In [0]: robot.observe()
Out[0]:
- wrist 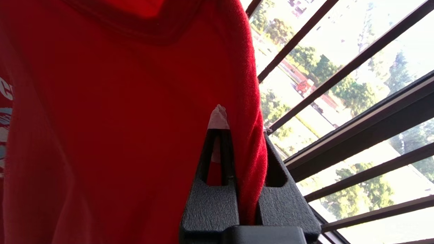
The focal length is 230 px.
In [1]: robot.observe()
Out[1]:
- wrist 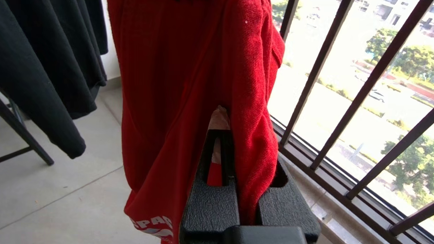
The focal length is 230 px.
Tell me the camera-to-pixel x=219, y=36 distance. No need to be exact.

12 cm.

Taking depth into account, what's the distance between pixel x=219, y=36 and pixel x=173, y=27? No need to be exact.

3 cm.

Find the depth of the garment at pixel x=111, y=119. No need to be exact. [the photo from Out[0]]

16 cm.

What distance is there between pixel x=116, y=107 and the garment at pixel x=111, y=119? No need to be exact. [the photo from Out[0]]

1 cm.

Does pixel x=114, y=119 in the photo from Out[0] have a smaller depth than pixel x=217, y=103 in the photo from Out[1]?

No.

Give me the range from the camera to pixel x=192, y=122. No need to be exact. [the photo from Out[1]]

13 cm.

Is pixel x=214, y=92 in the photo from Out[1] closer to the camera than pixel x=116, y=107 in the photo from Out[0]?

Yes.

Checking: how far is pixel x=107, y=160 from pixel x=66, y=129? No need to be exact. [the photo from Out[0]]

4 cm.

